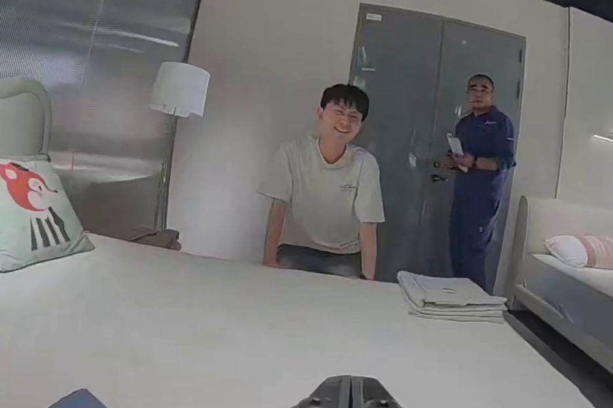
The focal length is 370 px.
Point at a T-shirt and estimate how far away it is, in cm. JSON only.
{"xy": [333, 198], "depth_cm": 149.6}
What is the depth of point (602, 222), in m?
2.746
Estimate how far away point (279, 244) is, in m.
1.534
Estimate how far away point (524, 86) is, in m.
2.833
